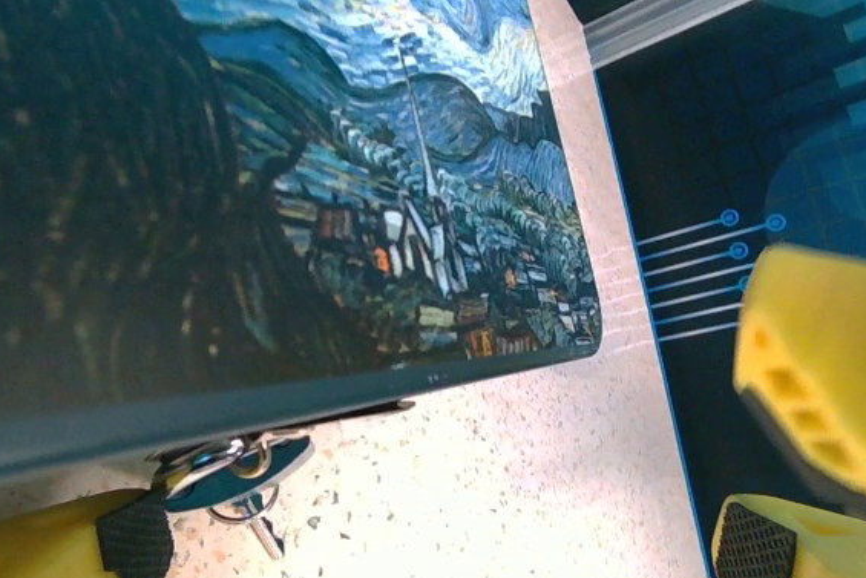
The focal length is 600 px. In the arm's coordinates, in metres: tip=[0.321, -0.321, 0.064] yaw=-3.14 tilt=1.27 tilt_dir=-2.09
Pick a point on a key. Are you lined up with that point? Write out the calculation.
Key: pixel (256, 525)
Going straight down, the gripper lands at: (198, 545)
Offset right in the picture ≈ 0.014 m
Offset up in the picture ≈ 0.006 m
Picture right, in the arm's axes = (cos(yaw), sin(yaw)) = (cos(-3.14), sin(-3.14)) = (-1.000, -0.002)
Picture up, in the arm's axes = (-sin(yaw), cos(yaw)) = (0.002, -1.000)
Move = offset right × picture right + offset up × picture up = 0.014 × (-1.000, -0.002) + 0.006 × (0.002, -1.000) = (-0.014, -0.006) m
New position = tip + move = (0.321, -0.321) + (-0.014, -0.006) = (0.307, -0.327) m
Distance to move = √((-0.014)² + (-0.006)²) = 0.015 m
Lined up (within 0.02 m)? 0.015 < 0.02, so yes
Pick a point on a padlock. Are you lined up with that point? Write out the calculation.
Padlock: pixel (236, 468)
Going straight down, the gripper lands at: (198, 545)
Offset right in the picture ≈ -0.004 m
Offset up in the picture ≈ 0.013 m
Picture right, in the arm's axes = (cos(yaw), sin(yaw)) = (cos(-3.14), sin(-3.14)) = (-1.000, -0.002)
Picture up, in the arm's axes = (-sin(yaw), cos(yaw)) = (0.002, -1.000)
Move = offset right × picture right + offset up × picture up = -0.004 × (-1.000, -0.002) + 0.013 × (0.002, -1.000) = (0.004, -0.013) m
New position = tip + move = (0.321, -0.321) + (0.004, -0.013) = (0.325, -0.334) m
Distance to move = √(0.004² + (-0.013)²) = 0.014 m
Lined up (within 0.02 m)? 0.014 < 0.02, so yes
